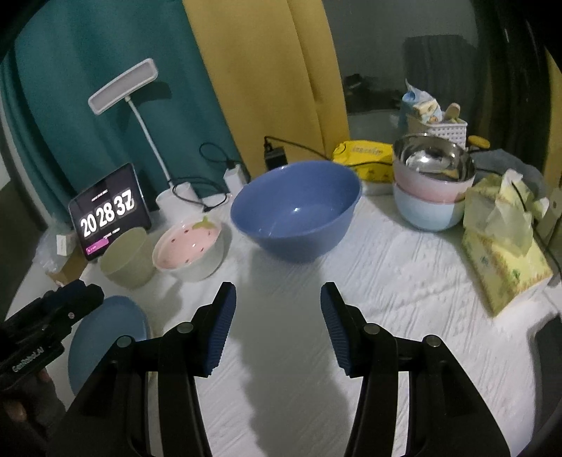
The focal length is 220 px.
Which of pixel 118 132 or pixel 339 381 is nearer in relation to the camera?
pixel 339 381

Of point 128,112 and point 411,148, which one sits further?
point 128,112

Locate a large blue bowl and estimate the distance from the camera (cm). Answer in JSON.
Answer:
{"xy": [295, 209], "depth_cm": 33.9}

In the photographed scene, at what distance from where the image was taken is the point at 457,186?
0.558 feet

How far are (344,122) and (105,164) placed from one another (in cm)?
59.0

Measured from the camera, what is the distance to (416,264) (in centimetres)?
22.3

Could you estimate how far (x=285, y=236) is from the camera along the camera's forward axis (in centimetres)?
20.5

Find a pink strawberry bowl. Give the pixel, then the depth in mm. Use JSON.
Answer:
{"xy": [191, 248], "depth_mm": 347}

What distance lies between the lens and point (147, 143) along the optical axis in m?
0.38

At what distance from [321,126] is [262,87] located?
5.19 inches

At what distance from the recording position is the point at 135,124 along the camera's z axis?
34.3 centimetres

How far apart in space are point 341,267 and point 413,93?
0.34 meters

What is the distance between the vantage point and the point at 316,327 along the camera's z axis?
20.9 cm

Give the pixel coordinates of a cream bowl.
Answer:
[126, 257]

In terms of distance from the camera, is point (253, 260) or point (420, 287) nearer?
point (420, 287)

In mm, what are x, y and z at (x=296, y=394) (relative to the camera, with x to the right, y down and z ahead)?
(17, 154, 158)

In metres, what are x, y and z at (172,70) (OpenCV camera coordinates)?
(-0.209, -0.313, 0.303)

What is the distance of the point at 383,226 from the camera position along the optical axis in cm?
28.8

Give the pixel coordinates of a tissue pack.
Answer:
(506, 246)

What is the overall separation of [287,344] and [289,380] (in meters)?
0.04

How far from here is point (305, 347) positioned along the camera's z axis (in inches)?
7.68
